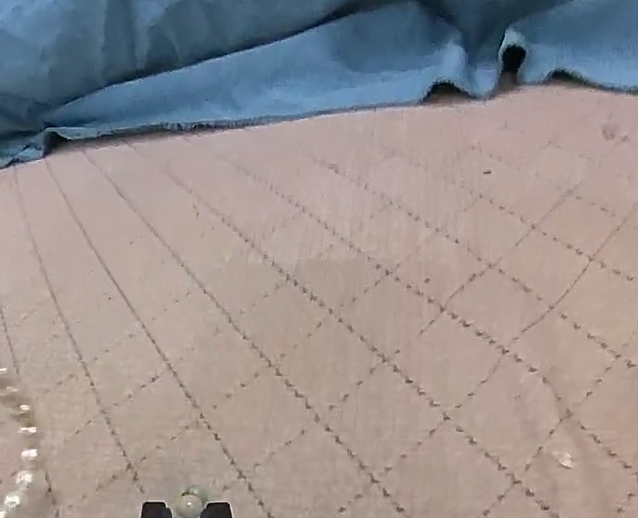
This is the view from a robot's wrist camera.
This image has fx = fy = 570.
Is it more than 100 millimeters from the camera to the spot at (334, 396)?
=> Yes.
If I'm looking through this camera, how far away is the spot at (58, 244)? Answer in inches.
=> About 13.4 inches.
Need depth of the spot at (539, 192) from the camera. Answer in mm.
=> About 269 millimeters.
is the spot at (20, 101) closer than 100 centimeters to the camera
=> Yes.
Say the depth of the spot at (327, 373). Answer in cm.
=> About 20.9 centimeters.
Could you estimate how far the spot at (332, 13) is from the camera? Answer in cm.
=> About 42.2 centimeters.
